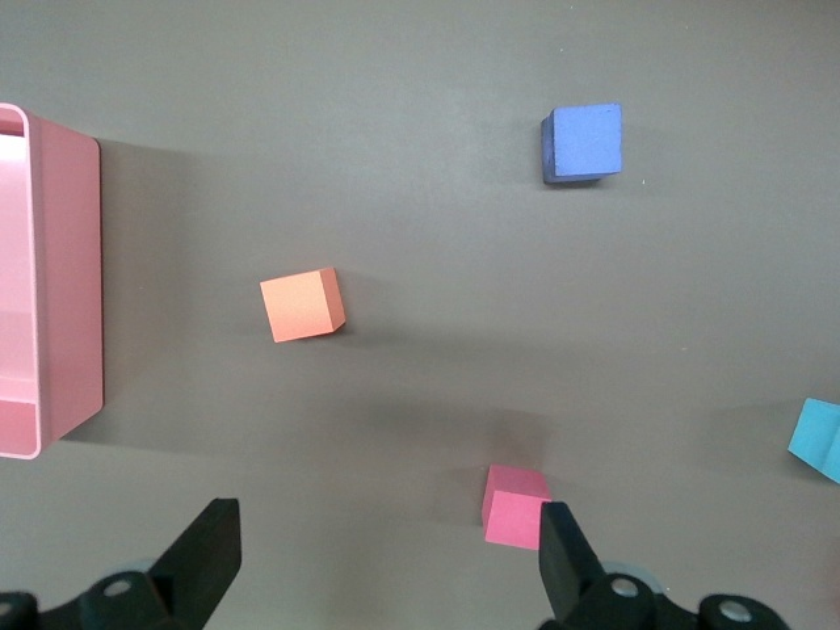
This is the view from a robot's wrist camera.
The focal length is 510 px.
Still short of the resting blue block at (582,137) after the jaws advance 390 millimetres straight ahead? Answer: No
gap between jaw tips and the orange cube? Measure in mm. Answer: 345 millimetres
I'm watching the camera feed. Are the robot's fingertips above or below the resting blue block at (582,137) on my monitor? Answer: Below
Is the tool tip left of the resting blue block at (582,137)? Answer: Yes
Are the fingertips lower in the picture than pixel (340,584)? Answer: No
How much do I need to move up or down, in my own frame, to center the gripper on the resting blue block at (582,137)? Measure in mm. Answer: Up by 199 millimetres
